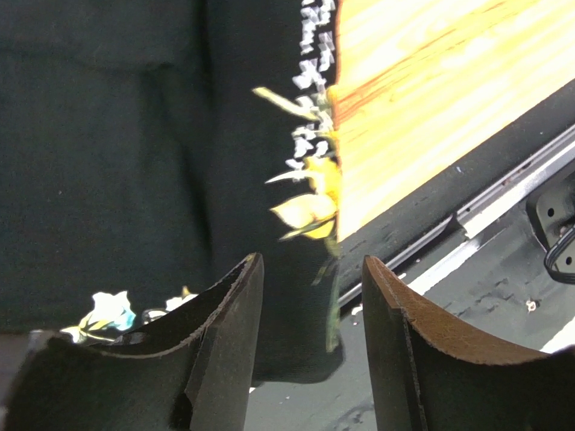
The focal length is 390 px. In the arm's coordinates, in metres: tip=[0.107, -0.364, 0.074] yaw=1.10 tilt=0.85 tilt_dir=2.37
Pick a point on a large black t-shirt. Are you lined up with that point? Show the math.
Large black t-shirt: at (114, 130)
Going straight down, the gripper lands at: (281, 247)
Offset right in the image ~ -0.076 m
Offset up in the image ~ 0.055 m
Image right, in the arm's axes = (cos(yaw), sin(yaw)) = (cos(1.10), sin(1.10)) = (0.454, 0.891)
Image up, in the arm's axes = (-sin(yaw), cos(yaw)) = (-0.891, 0.454)
Move = offset right * image right + offset up * image up = -0.076 * (0.454, 0.891) + 0.055 * (-0.891, 0.454) = (-0.084, -0.043) m
Target = tip + move = (0.107, -0.364) + (-0.084, -0.043) = (0.023, -0.407) m
Distance to move = sqrt((-0.084)**2 + (-0.043)**2) = 0.094 m
Lined up (within 0.02 m)? 0.094 >= 0.02, so no
